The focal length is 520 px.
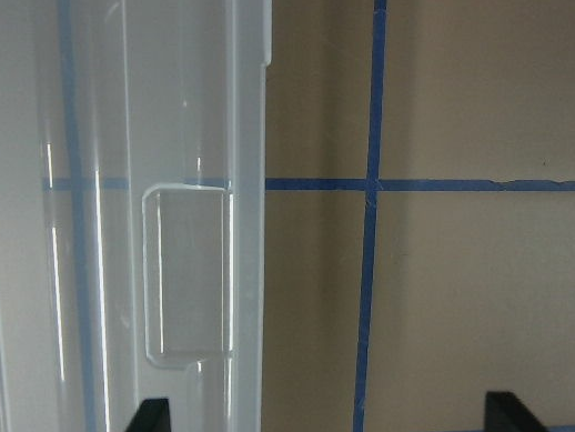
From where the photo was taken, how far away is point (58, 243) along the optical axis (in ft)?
1.348

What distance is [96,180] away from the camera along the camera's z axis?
404mm

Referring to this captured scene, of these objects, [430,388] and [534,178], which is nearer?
[534,178]

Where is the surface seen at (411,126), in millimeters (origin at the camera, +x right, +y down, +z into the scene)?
(101, -73, 422)

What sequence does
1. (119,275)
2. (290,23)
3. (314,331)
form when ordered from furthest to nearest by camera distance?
1. (314,331)
2. (119,275)
3. (290,23)

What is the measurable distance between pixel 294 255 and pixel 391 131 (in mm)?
130

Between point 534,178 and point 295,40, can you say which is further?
point 534,178

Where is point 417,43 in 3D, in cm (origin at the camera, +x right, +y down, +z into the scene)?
(10.3, -13.6, 40.9)

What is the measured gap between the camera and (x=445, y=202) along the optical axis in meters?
0.438

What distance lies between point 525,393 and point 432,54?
32.3 cm

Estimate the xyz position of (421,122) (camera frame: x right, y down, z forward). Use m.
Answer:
(0.109, -0.076, 0.422)

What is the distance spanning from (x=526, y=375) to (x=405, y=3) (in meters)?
0.350

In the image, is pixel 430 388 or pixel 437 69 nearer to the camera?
pixel 437 69

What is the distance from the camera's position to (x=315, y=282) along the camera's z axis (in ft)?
1.446

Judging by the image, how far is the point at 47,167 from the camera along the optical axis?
398mm

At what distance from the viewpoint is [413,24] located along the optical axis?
15.96 inches

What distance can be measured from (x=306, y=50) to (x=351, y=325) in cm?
23.4

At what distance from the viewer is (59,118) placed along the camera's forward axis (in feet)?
1.285

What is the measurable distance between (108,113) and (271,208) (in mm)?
146

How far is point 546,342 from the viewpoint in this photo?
1.561 ft

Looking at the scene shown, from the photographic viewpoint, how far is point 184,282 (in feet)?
1.405

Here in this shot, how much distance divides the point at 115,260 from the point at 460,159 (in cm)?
29.5

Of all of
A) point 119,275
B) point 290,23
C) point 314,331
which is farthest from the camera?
point 314,331
